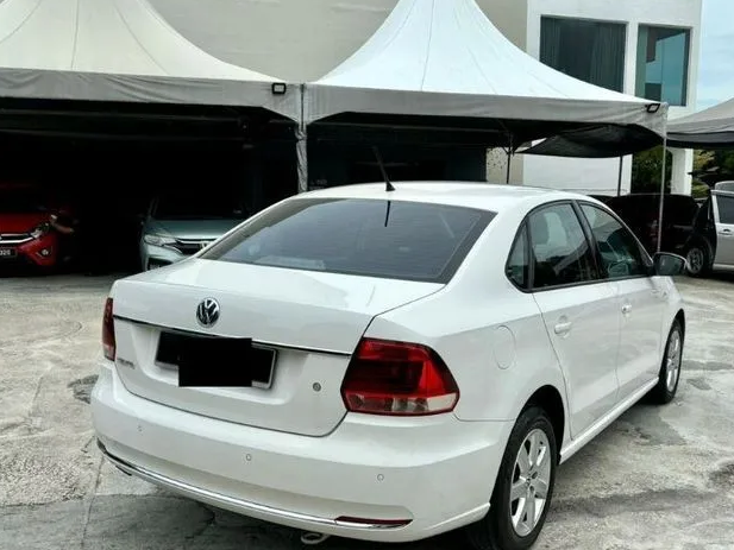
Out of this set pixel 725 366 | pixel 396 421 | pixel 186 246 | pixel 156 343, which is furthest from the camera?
pixel 186 246

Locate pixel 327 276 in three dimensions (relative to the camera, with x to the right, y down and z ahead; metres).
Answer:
(-0.15, 0.00, 2.96)

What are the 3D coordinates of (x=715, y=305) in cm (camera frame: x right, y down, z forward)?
(481, 43, 1011)

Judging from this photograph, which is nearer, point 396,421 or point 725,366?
point 396,421

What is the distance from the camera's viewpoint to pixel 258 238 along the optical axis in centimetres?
356

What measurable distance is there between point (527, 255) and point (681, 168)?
21.6 metres

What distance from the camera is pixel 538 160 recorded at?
19707 mm

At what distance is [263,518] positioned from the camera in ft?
8.75

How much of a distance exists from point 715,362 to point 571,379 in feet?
13.1

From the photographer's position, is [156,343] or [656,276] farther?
[656,276]

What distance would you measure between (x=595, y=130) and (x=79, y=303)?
30.4 ft

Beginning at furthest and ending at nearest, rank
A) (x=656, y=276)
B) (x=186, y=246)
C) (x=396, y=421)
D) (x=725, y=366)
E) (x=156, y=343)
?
1. (x=186, y=246)
2. (x=725, y=366)
3. (x=656, y=276)
4. (x=156, y=343)
5. (x=396, y=421)

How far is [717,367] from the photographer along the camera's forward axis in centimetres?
647

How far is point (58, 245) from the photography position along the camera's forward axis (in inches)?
475

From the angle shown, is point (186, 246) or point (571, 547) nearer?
point (571, 547)

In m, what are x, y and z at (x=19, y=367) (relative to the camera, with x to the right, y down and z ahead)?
(-2.77, 0.74, 6.11)

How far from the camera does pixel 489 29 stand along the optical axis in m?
13.5

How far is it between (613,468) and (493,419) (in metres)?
1.73

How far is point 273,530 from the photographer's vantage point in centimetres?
332

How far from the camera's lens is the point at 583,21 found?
21.1 m

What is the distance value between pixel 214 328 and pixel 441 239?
3.37 feet

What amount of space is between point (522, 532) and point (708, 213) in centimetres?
1160

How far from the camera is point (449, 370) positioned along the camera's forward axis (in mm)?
2571
